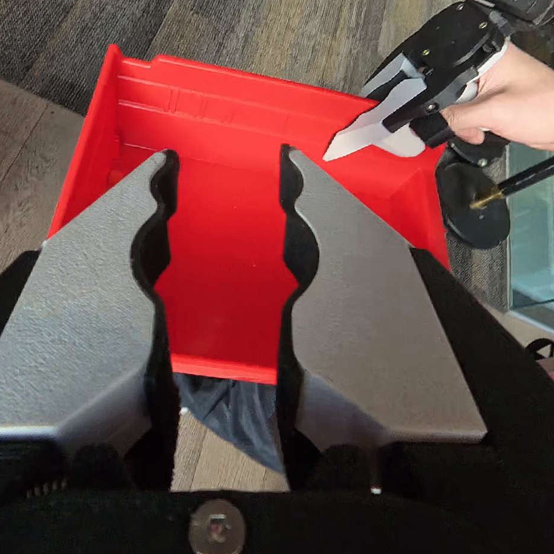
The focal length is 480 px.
Q1. Roughly how far is pixel (x=112, y=337) from pixel (x=31, y=336) in the actual scene? Give it in centimetres. Tell me briefly.
A1. Measured in 3D, the distance from pixel (x=112, y=337) to pixel (x=31, y=336) is 1.3cm.

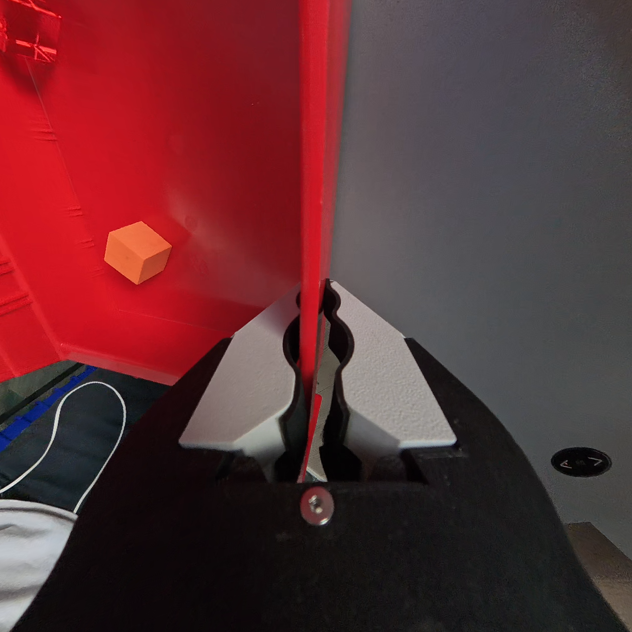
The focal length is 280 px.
Q2. Roughly how far is pixel (x=488, y=336) from pixel (x=8, y=550) in the actual scene? Give it in centimetres. Tell me briefly.
A2. Measured in 3D, the distance from pixel (x=488, y=336) to pixel (x=8, y=550) is 55.5cm.

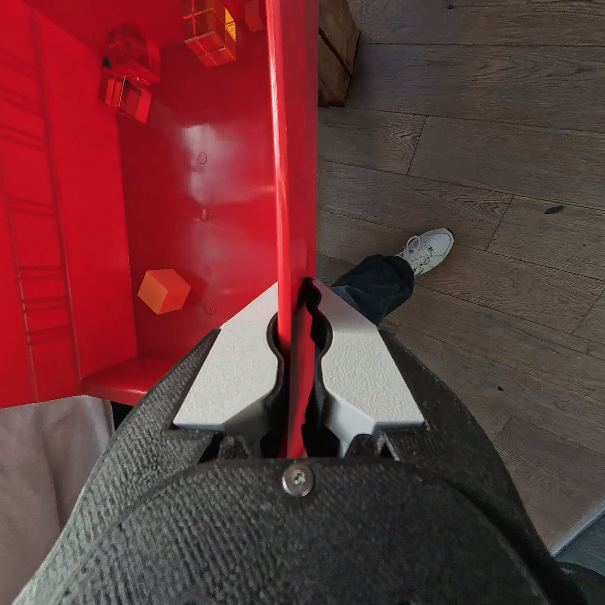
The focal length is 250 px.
Q3. Roughly how far is pixel (x=545, y=111) from pixel (x=575, y=89) in the actual scene? Give it in centimetres. Tell me briefly.
A3. Measured in 3D, the distance from pixel (x=545, y=111) to pixel (x=575, y=89) is 6.2cm.

